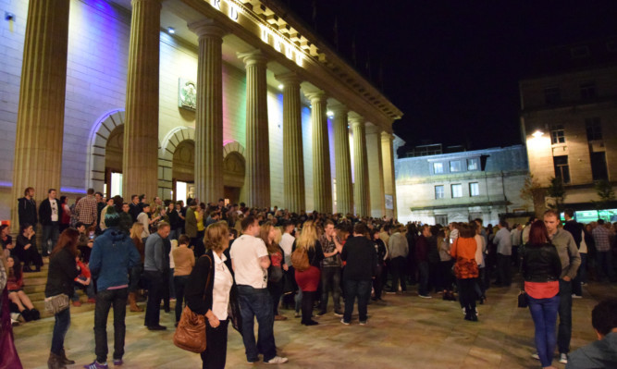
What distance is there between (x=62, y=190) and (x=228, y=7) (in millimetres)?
10781

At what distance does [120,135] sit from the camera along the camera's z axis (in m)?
17.1

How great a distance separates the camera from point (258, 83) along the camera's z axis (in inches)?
789

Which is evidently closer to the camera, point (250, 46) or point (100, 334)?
point (100, 334)

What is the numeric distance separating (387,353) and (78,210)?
939 cm

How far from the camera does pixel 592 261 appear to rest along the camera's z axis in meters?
14.3

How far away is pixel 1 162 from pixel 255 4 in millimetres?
13023

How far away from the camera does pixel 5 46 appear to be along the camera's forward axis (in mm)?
13258

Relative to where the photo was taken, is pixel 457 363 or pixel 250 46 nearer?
pixel 457 363

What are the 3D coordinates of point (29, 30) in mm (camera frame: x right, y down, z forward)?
(-8494, -4669, 11609)

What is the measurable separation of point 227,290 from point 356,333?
11.1 feet

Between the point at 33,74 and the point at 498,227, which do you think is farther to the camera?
the point at 498,227

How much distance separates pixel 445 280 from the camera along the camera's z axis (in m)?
10.3

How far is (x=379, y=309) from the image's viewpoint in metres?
8.85

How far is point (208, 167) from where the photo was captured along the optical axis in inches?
635

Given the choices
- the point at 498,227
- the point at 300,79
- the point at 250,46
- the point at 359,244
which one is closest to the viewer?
the point at 359,244

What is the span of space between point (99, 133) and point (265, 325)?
547 inches

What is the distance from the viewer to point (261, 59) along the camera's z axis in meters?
20.2

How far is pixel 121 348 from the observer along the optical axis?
514cm

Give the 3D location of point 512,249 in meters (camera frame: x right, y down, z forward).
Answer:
(8.28, 2.62, 15.46)

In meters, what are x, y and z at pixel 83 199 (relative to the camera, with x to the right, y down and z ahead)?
(-6.37, 0.42, 10.82)

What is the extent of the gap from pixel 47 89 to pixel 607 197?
35598 mm

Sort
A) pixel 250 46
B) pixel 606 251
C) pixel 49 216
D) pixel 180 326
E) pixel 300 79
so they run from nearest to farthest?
pixel 180 326, pixel 49 216, pixel 606 251, pixel 250 46, pixel 300 79
